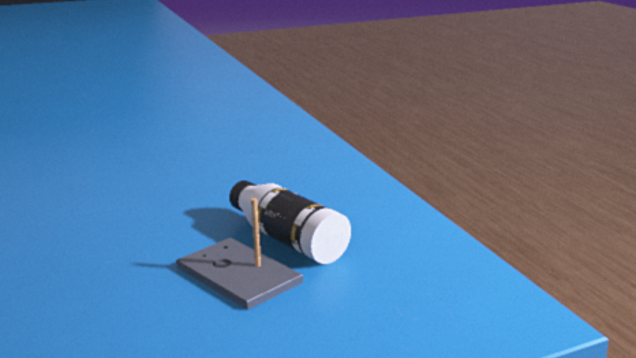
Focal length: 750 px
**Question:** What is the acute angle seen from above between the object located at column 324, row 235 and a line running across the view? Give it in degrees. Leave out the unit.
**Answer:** 49

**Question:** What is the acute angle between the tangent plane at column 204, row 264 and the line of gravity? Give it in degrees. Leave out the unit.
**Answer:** 90

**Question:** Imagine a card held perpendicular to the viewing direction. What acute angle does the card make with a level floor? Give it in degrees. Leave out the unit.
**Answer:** 67

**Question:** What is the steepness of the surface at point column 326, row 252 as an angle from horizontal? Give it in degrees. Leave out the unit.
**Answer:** 90

